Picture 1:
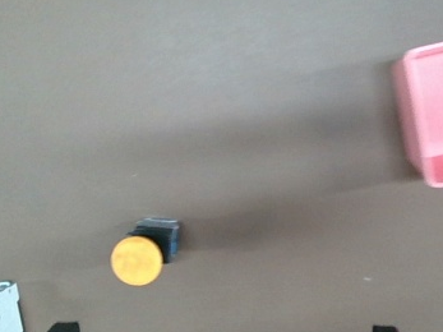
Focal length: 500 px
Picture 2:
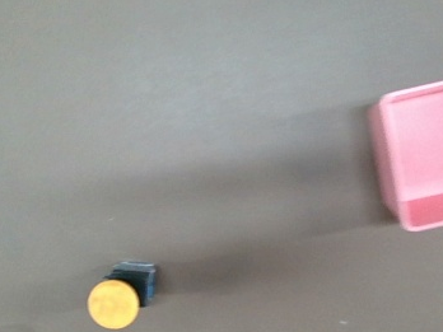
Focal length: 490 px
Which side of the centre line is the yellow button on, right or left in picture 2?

Left.

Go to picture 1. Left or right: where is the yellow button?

Left.

